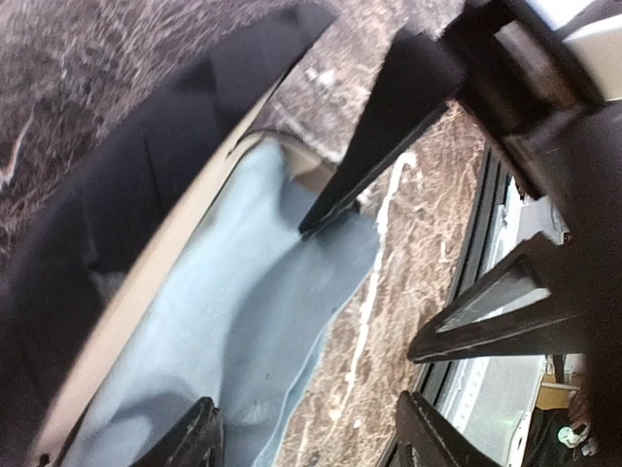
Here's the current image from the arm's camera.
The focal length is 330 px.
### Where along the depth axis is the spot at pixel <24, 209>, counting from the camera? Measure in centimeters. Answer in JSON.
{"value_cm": 8}

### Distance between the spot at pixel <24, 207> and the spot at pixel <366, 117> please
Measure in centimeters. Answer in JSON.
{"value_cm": 10}

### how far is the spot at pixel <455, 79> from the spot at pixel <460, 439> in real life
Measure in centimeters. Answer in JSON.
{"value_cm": 8}

